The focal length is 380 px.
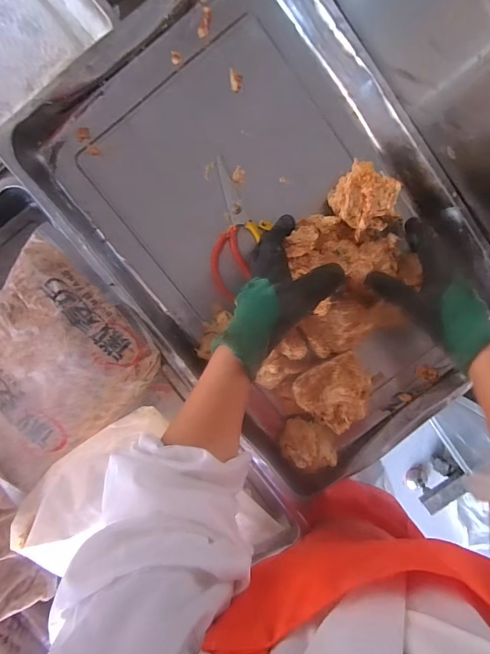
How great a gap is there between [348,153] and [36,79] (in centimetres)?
41.5

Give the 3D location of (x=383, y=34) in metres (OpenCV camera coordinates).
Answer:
(0.145, -0.306, 0.399)

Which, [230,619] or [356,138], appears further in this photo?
[356,138]

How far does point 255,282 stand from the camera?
40.4 cm

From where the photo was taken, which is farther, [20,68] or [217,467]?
[20,68]

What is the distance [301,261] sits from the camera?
0.442m

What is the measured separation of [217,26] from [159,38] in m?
0.071

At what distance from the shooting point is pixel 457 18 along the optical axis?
319mm

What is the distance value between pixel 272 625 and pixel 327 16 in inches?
22.44

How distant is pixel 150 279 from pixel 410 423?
1.281ft

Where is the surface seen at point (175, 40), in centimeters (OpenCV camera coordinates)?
(-8.2, -33.7, 44.9)

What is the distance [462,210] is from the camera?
45.7 centimetres

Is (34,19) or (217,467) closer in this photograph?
(217,467)

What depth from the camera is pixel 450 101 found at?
0.377 m

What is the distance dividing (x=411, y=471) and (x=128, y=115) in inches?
56.63

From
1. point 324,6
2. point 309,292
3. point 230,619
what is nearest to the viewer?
point 230,619

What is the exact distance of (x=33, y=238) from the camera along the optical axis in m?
0.441

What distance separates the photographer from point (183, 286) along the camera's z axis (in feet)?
1.657

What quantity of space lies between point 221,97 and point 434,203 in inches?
11.50

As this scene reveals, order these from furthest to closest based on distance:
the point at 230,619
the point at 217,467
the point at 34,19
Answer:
the point at 34,19 → the point at 217,467 → the point at 230,619

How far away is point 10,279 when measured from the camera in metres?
0.441

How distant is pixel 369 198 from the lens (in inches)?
17.21

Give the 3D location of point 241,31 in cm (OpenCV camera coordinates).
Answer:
(-0.4, -35.3, 45.6)
